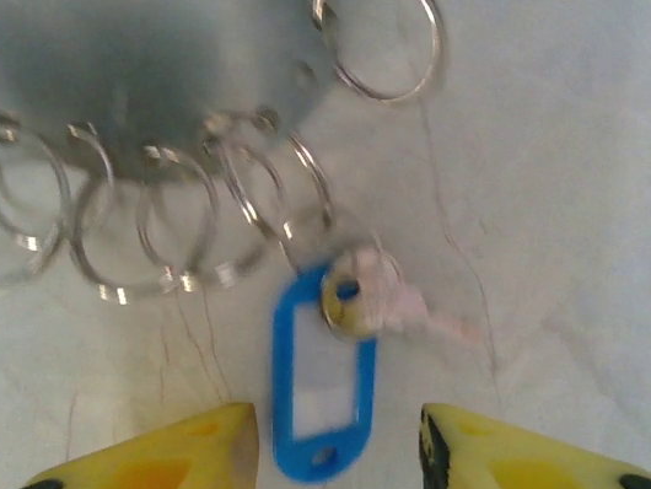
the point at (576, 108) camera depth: 101 millimetres
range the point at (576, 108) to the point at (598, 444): 99 millimetres
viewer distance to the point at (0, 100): 67 millimetres
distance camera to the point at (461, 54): 89 millimetres
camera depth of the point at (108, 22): 69 millimetres
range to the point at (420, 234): 97 millimetres
